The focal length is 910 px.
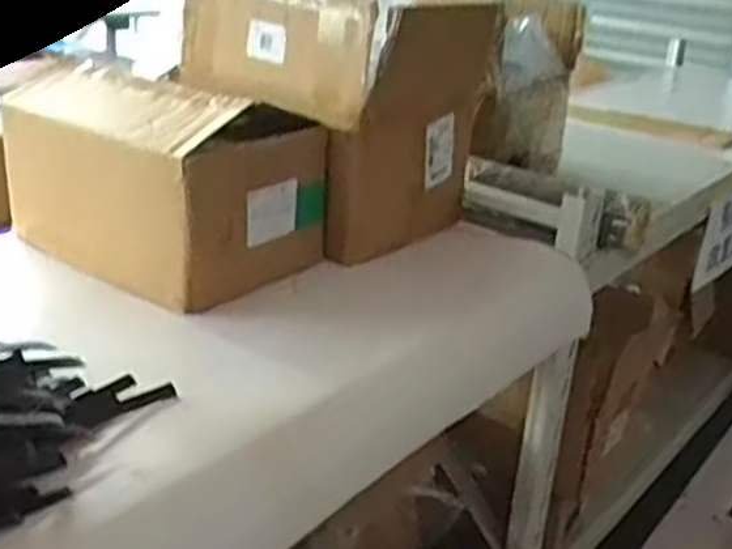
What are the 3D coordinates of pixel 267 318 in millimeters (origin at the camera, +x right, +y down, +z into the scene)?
(-122, 54, 1124)

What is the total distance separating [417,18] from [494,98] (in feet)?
1.110

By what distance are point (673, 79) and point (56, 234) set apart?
2.138 m

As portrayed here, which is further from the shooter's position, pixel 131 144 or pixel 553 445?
pixel 553 445

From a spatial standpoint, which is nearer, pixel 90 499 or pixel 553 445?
pixel 90 499

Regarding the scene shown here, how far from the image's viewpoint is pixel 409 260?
1376 mm

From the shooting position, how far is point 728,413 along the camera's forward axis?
245.5 centimetres

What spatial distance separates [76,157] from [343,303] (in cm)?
40.6

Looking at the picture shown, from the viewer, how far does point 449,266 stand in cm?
138.8

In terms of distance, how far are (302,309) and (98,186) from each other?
0.970 ft

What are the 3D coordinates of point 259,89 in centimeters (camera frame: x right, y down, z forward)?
(-14.8, -25.7, 126.8)

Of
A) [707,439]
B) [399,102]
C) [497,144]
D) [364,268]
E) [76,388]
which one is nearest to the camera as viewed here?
[76,388]

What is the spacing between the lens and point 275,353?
3.623ft

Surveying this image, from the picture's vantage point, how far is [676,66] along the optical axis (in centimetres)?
267.8

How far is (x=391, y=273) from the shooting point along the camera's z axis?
4.487ft

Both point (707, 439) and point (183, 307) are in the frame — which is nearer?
point (183, 307)

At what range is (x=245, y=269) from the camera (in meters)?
1.094

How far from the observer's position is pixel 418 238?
1.369 metres

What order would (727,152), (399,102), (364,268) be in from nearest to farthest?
1. (399,102)
2. (364,268)
3. (727,152)

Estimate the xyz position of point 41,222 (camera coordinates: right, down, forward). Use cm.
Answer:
(-42.3, -6.7, 119.3)

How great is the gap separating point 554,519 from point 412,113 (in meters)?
0.822

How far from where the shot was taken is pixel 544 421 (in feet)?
4.794

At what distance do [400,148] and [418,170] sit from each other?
6.7 centimetres
